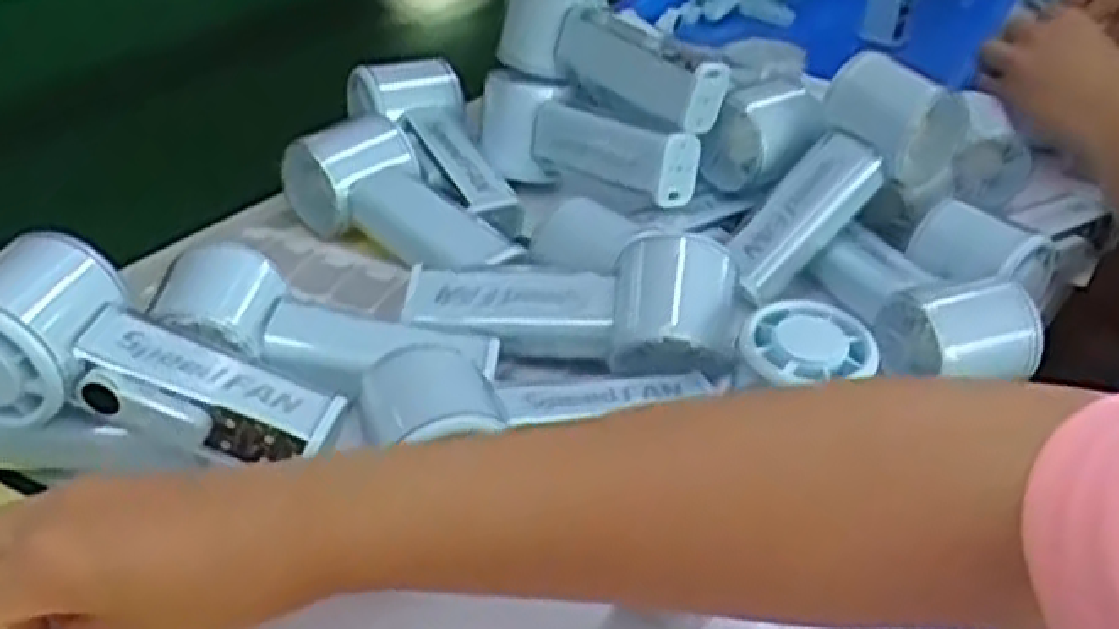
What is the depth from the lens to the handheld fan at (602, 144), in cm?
65.6
